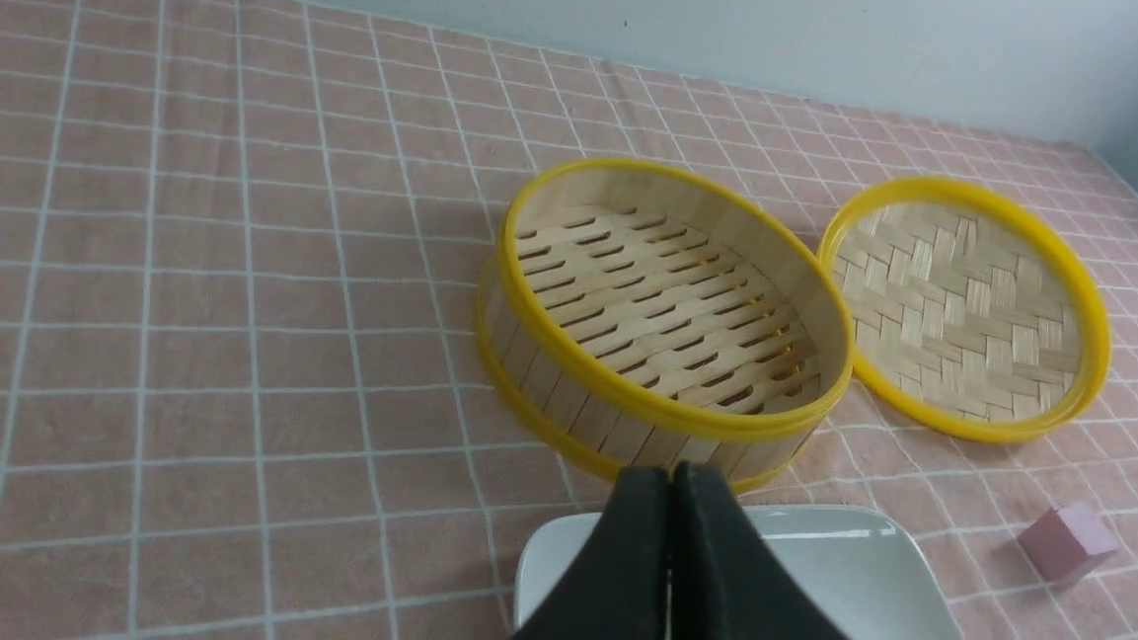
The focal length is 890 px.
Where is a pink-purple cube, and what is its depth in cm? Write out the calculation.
Position in the image: (1068, 542)
Endpoints: (1035, 566), (1099, 518)
Span in the image = sqrt((1099 - 1035)^2 + (566 - 518)^2) = 80 px
Actual span ≈ 4.9 cm
Depth = focal length * actual span / span in the image = 890 * 4.9 / 80 = 54.5 cm
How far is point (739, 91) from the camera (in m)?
0.887
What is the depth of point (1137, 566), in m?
0.593
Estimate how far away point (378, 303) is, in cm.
49.9
